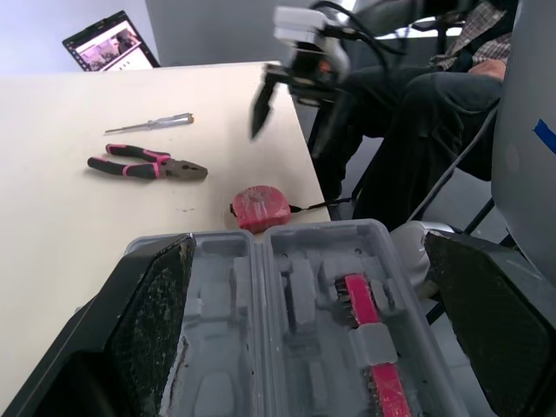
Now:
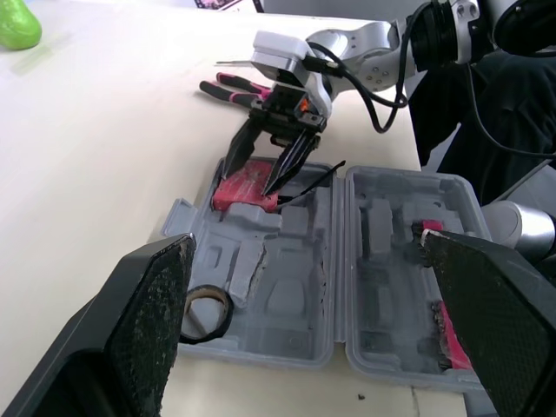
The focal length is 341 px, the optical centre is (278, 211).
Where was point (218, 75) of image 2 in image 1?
[107, 147]
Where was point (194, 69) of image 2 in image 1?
[79, 143]
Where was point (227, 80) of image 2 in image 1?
[118, 151]
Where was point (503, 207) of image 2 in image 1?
[411, 228]
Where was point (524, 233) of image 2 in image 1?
hidden
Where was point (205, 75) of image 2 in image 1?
[93, 148]
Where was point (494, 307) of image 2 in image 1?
on the gripper
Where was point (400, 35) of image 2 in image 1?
moved
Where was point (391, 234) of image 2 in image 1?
[313, 296]
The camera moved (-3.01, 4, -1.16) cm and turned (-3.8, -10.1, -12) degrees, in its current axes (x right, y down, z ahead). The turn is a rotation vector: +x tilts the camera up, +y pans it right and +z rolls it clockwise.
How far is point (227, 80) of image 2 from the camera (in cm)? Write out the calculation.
Same point in image 1: (118, 151)
Lens distortion: small
Corrected for the turn = (118, 151) rotated by (3.8, 10.1, 12) degrees = (201, 107)
Disparity in y = 107 - 80 = 27 px
Pixels from centre = 107 - 211 = -104 px
Depth = (focal length * move down - pixels from centre * move ahead) / disparity = (341 * 4 - (-104) * (-1.16)) / 27 = (1364 - 120.64) / 27 = 1243.36 / 27 = 46.1 cm
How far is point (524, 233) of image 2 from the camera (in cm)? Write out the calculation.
Same point in image 1: hidden, so can't triangulate
Depth: about 34.5 cm
